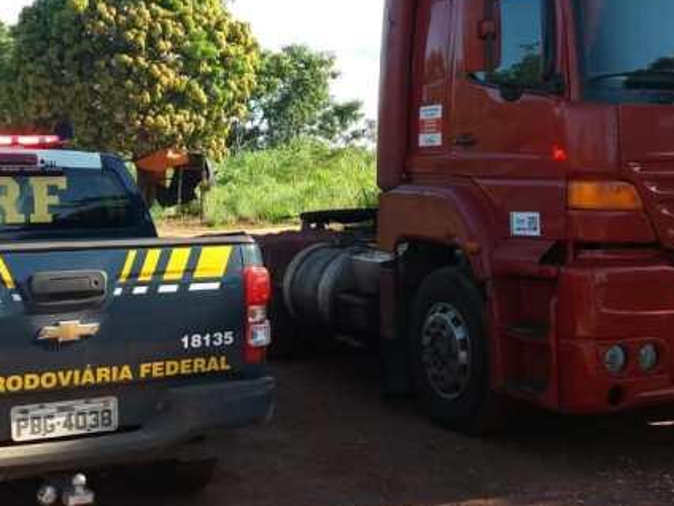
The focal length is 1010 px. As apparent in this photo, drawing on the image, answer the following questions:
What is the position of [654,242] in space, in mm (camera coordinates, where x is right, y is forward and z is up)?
(1625, 5115, 53)

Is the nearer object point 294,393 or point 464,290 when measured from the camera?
point 464,290

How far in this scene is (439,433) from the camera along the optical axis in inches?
241

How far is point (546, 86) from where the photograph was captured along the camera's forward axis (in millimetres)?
5151

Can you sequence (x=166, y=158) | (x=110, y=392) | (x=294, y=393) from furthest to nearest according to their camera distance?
(x=166, y=158), (x=294, y=393), (x=110, y=392)

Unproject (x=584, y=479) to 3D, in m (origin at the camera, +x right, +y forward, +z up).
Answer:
(1.28, 5.21, -1.17)

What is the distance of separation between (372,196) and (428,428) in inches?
393

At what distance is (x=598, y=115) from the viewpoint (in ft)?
16.3

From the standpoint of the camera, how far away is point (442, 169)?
6.13 metres

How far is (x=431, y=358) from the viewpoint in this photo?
620 cm

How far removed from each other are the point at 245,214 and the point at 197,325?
20.9m

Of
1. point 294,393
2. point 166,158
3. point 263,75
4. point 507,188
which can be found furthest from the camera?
point 263,75

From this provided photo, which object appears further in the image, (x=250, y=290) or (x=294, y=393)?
(x=294, y=393)

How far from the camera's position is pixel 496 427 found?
5856 mm

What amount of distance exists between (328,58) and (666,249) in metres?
40.3

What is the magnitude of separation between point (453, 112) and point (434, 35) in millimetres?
558

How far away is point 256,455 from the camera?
229 inches

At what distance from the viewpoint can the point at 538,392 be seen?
5.25m

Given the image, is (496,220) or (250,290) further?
(496,220)

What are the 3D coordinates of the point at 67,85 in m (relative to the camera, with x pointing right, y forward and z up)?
(-6.75, 25.60, 4.21)

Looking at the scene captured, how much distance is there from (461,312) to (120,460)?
7.91ft

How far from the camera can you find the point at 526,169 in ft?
17.6

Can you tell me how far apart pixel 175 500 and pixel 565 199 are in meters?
2.46
